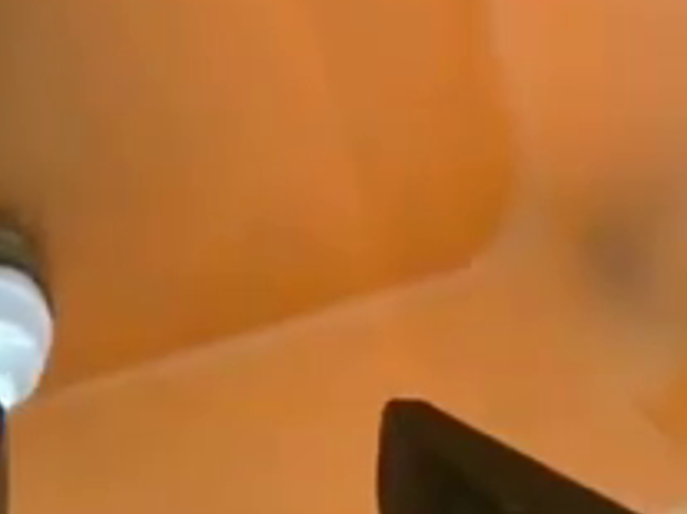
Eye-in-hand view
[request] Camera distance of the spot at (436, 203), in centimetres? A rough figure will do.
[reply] 20 cm
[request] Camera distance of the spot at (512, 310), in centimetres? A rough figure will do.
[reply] 21 cm
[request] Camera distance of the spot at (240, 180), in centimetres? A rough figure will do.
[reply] 19 cm
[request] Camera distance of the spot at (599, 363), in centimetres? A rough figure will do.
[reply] 22 cm
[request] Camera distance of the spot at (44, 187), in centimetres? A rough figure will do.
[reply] 18 cm
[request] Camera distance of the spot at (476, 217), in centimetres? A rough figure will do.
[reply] 20 cm
